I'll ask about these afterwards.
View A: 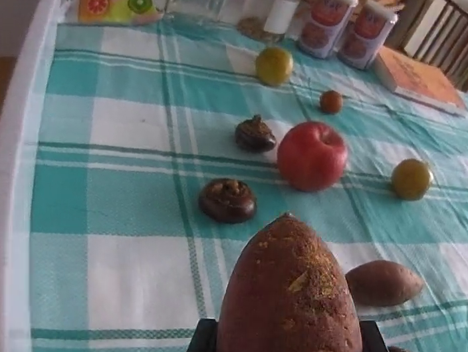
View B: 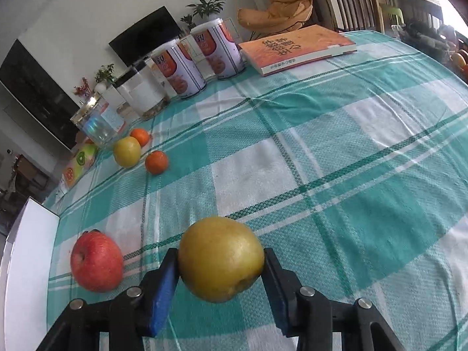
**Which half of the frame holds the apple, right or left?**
left

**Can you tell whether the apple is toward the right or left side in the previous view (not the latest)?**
right

